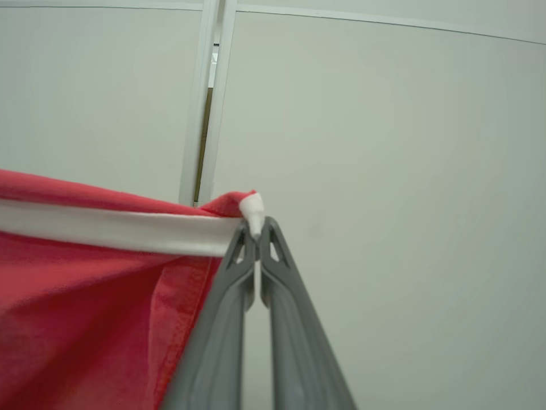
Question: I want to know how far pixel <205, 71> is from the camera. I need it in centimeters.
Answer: It's 68.6 centimeters away.

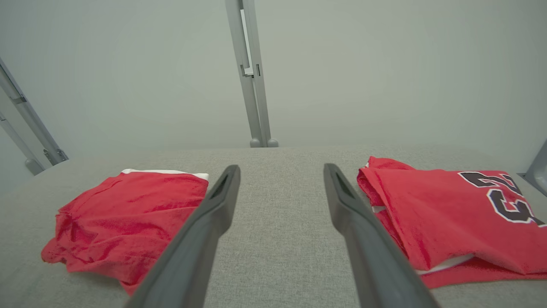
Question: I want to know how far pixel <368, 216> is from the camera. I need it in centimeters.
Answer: It's 7.6 centimeters away.

